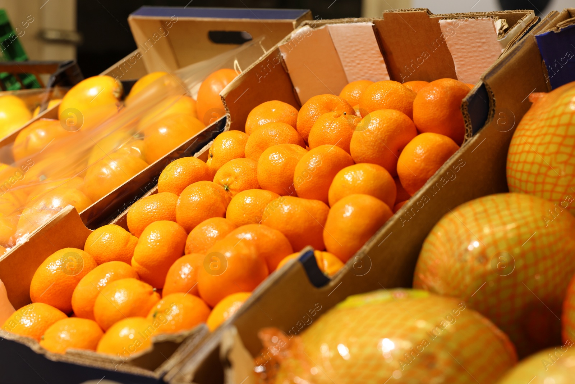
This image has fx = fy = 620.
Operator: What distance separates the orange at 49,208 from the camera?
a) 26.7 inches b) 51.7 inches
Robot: a)
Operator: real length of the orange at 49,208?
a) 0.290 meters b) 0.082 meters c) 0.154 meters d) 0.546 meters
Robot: b)
